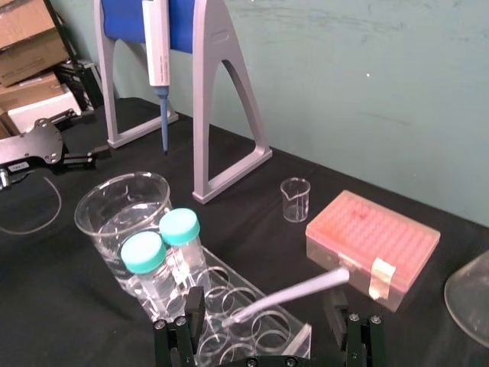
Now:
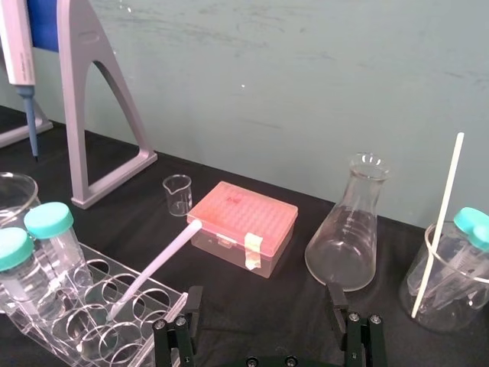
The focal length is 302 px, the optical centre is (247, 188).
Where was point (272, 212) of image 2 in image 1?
[406, 236]
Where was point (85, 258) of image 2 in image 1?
[207, 264]
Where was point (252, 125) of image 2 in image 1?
[374, 118]
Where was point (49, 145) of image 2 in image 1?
[174, 136]
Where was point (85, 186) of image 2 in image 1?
[206, 181]
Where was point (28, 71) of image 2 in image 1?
[165, 73]
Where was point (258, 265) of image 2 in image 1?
[385, 296]
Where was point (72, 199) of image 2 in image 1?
[193, 193]
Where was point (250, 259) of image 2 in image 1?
[375, 287]
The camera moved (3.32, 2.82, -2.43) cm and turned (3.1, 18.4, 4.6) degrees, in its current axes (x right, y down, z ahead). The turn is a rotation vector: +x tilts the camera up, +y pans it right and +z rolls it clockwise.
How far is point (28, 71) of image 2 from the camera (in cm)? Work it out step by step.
In image 1: (165, 73)
Lens distortion: small
Corrected for the turn = (165, 73) rotated by (-3.1, -18.4, -4.6) degrees = (39, 87)
Parallax in y = 87 - 71 = 16 px
Pixels from centre = 87 - 188 = -101 px
Depth = (focal length * move down - pixels from centre * move ahead) / parallax = (302 * 2.82 - (-101) * (-2.43)) / 16 = (851.64 - 245.43) / 16 = 606.21 / 16 = 37.9 cm
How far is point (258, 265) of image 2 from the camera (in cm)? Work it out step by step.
In image 1: (385, 296)
Lens distortion: small
Corrected for the turn = (385, 296) rotated by (-3.1, -18.4, -4.6) degrees = (289, 297)
Parallax in y = 297 - 265 = 32 px
Pixels from centre = 297 - 188 = 109 px
Depth = (focal length * move down - pixels from centre * move ahead) / parallax = (302 * 2.82 - 109 * (-2.43)) / 32 = (851.64 - (-264.87)) / 32 = 1116.51 / 32 = 34.9 cm
